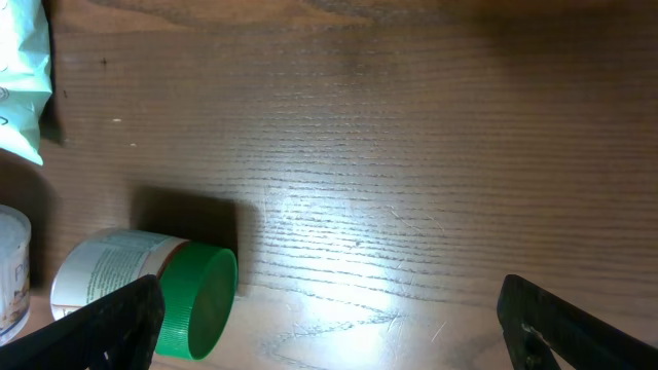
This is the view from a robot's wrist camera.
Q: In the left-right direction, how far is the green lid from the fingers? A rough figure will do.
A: Left: 7cm.
